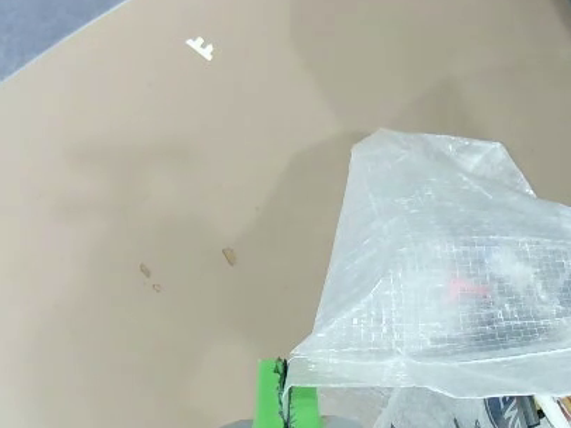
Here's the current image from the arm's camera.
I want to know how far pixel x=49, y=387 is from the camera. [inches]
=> It's about 13.3 inches away.
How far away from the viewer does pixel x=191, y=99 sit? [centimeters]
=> 32.8 centimeters or so.
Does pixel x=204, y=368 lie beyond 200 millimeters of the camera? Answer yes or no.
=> Yes.
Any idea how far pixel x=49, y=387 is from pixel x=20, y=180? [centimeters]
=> The distance is about 15.3 centimeters.
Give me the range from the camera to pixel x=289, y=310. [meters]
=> The depth is 0.340 meters.
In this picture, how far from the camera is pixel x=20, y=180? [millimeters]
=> Estimated at 328 millimeters.
